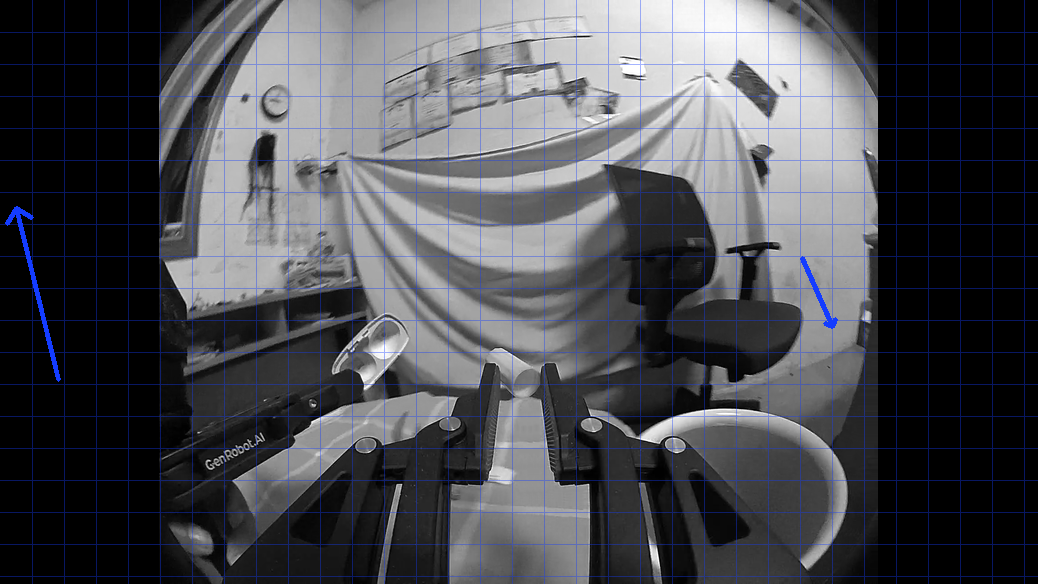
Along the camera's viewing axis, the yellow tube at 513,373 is 12.0cm out.
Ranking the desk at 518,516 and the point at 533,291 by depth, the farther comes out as the point at 533,291.
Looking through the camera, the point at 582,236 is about 97.8cm away.
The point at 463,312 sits 106.0cm from the camera.
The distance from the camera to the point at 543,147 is 94.8cm.
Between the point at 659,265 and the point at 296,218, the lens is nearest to the point at 659,265.
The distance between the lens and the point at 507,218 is 102.9cm.
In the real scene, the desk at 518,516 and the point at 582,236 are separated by 93.7cm, point to point.
